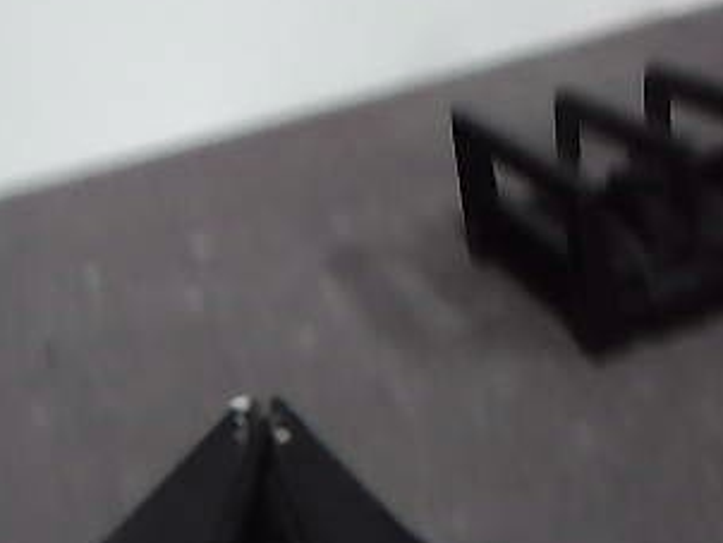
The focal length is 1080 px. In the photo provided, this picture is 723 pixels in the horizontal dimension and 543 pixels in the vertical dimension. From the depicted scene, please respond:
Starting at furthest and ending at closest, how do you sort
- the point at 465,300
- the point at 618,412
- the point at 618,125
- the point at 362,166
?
the point at 362,166
the point at 465,300
the point at 618,125
the point at 618,412

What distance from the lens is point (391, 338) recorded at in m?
0.501

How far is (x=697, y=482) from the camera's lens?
38.6 cm

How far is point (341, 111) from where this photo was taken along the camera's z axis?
2.675 ft

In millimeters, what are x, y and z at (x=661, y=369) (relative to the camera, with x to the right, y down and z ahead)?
(118, 38, 448)

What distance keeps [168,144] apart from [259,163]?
102 millimetres

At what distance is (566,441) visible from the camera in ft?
1.362

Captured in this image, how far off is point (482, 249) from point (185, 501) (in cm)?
45.8

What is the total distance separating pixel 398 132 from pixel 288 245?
176 mm

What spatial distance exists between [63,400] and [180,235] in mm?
175

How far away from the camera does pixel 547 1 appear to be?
2.872 feet

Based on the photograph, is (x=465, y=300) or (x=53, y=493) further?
(x=465, y=300)

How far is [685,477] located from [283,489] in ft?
1.013

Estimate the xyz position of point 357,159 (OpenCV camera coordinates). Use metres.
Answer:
(-0.002, -0.074, 0.712)

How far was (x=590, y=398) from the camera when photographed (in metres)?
0.436

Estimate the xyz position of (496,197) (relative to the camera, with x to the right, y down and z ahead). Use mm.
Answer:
(64, -36, 527)

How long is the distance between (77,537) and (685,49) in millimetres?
595

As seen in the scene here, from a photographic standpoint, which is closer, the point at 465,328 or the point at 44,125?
the point at 465,328

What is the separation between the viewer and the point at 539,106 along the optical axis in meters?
0.748

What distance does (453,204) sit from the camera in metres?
0.624

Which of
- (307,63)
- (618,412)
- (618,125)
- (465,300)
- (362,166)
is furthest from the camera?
(307,63)

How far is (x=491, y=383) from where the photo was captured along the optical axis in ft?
1.492
